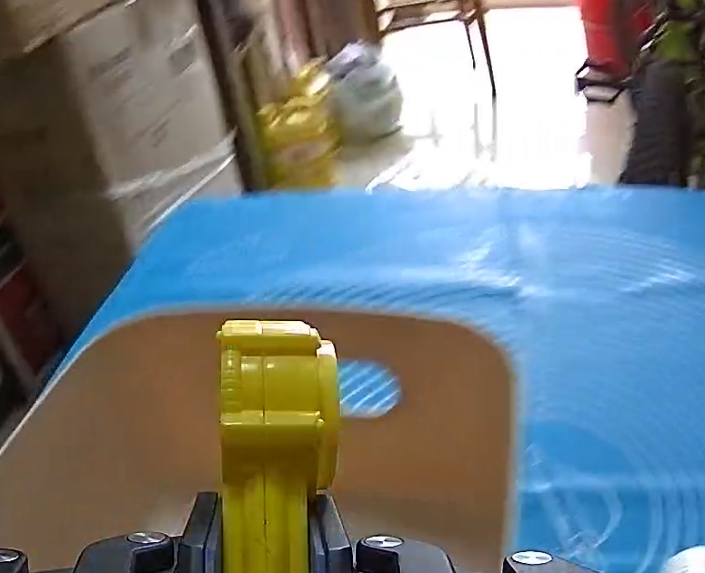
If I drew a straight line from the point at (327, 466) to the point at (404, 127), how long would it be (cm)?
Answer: 186.0 cm
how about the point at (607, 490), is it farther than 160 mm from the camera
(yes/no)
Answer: Yes
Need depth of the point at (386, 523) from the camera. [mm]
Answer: 331 mm
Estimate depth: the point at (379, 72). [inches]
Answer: 71.3 in
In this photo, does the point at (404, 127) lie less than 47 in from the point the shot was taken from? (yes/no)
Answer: No
